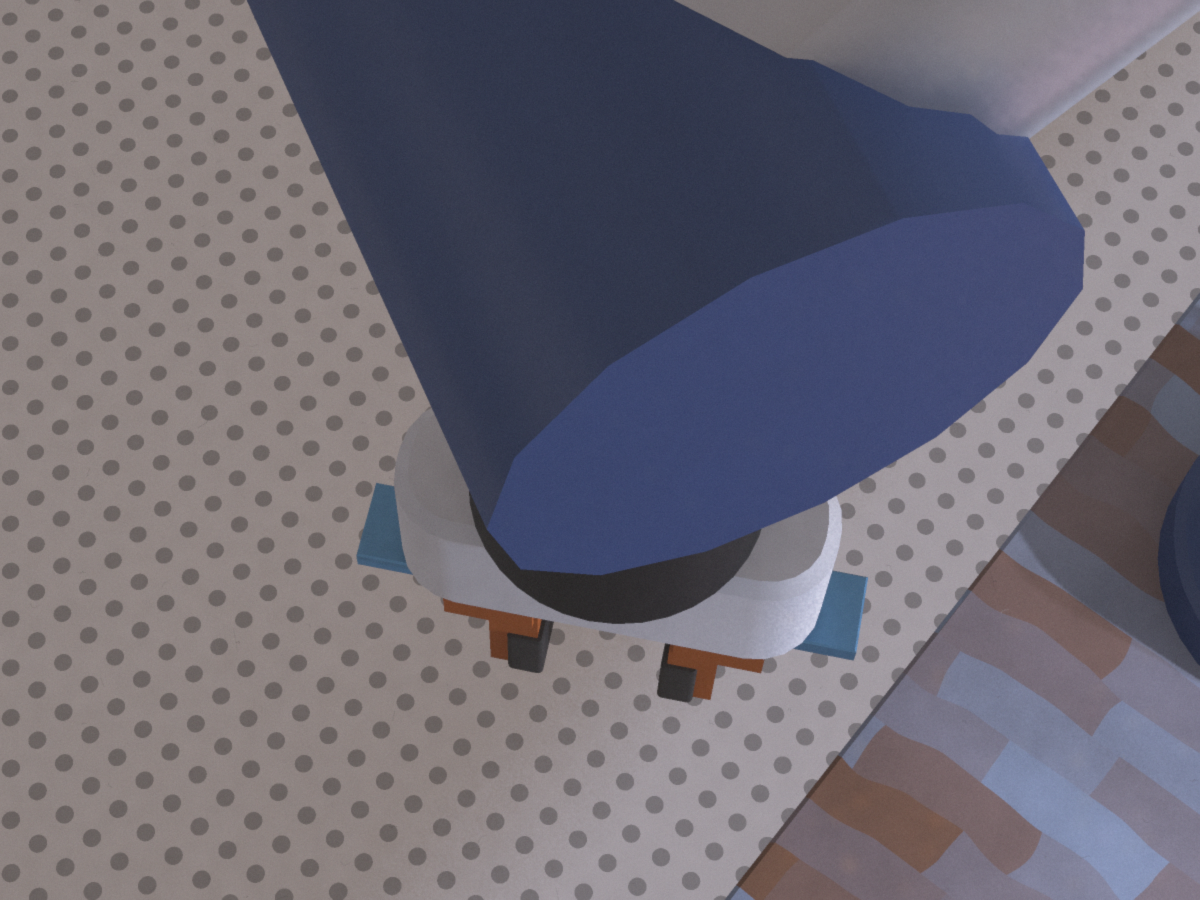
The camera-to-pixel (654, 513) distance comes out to 14.2 inches.
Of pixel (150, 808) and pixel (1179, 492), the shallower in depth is pixel (1179, 492).
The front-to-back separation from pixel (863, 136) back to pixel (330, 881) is 57.4 inches.
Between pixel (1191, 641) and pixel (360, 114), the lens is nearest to pixel (360, 114).
